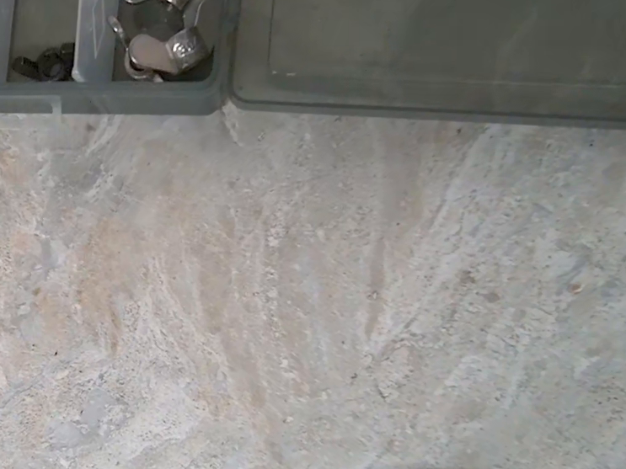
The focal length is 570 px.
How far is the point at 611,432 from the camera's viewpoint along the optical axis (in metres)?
0.313

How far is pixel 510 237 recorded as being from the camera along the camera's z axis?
12.63 inches

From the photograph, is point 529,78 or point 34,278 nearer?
point 34,278

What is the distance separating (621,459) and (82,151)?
0.296m

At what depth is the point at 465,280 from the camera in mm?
317

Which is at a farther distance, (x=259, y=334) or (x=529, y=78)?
(x=529, y=78)

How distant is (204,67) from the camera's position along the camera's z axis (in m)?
0.314

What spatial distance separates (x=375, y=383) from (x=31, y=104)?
22.6 cm

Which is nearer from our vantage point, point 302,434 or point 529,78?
point 302,434

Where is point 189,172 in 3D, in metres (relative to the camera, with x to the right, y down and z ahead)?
(-0.068, -0.032, 0.314)

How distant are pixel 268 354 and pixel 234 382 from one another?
2.2cm

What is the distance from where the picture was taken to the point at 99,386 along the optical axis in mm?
295

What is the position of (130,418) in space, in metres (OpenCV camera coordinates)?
(-0.098, 0.095, 0.294)

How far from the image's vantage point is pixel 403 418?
12.06 inches

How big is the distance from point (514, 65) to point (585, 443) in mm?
167

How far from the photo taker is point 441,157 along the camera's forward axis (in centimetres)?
32.4

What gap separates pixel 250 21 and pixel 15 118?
0.144 m

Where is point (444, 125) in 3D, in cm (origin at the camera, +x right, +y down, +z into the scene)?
(5.6, -4.8, 32.5)

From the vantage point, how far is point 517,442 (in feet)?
1.014

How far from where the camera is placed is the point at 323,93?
322 millimetres

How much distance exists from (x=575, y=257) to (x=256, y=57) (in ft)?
0.576
